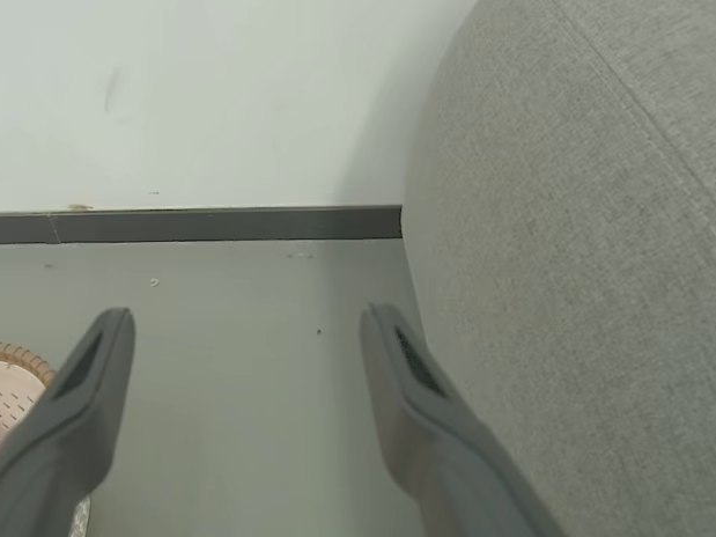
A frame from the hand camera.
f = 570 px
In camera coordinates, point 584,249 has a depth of 242 mm.
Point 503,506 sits 71 mm from the camera.
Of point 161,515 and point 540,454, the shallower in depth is point 540,454.
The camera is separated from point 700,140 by 220 mm.
